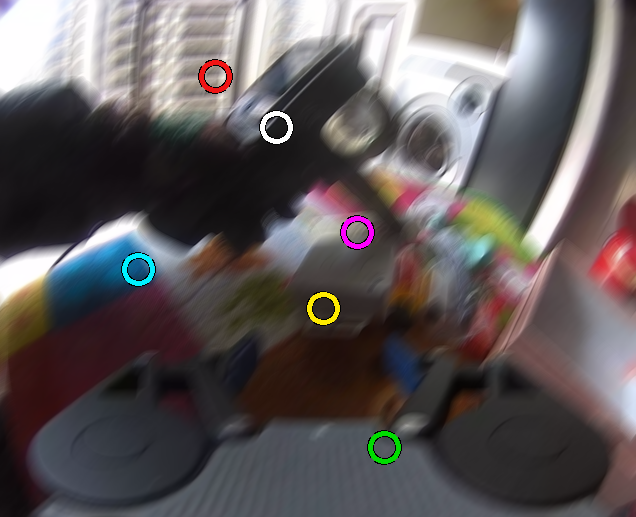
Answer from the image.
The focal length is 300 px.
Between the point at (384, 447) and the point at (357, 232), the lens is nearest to the point at (384, 447).
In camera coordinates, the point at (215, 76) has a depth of 165.2 cm.
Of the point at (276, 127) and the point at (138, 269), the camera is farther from the point at (138, 269).
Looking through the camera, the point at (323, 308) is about 18.9 cm away.
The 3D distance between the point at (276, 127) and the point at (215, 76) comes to 207.8 cm.
